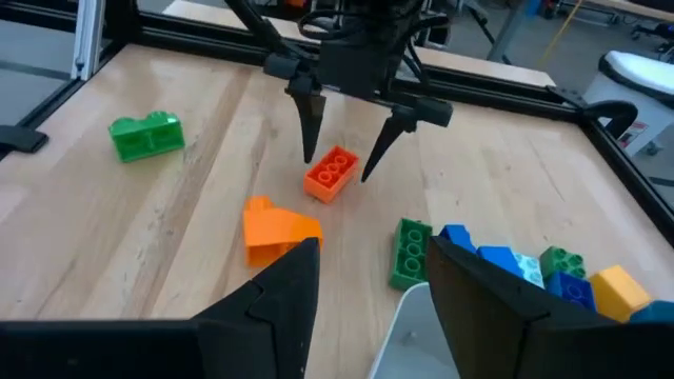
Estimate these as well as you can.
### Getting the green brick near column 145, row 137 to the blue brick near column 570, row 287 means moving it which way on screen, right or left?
Right.

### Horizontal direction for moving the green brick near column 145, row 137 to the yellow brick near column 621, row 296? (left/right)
Right.

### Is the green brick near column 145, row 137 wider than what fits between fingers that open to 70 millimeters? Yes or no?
No.

